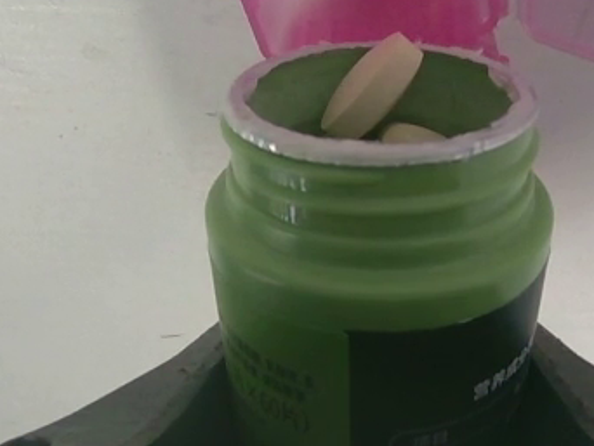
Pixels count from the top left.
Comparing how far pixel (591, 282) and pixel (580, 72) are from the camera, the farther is pixel (591, 282).
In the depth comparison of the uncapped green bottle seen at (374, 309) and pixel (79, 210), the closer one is the uncapped green bottle seen at (374, 309).
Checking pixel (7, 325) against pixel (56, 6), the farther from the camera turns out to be pixel (7, 325).
